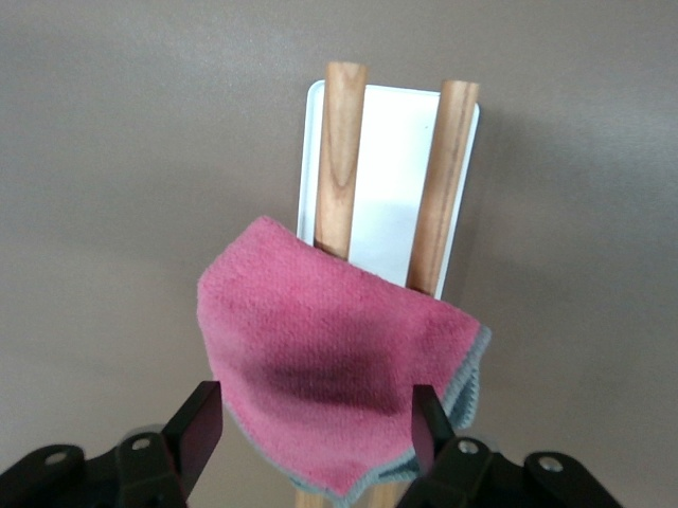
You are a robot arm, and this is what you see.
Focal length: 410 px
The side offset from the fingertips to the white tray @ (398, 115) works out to 4.5 cm to the right.
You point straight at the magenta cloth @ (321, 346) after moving 0.3 cm to the right and 3.0 cm up.
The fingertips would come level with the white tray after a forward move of 10.2 cm.
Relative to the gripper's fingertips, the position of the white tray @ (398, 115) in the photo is higher.
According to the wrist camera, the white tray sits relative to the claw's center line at 14.2 cm up.
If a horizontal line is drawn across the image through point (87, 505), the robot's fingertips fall above it.
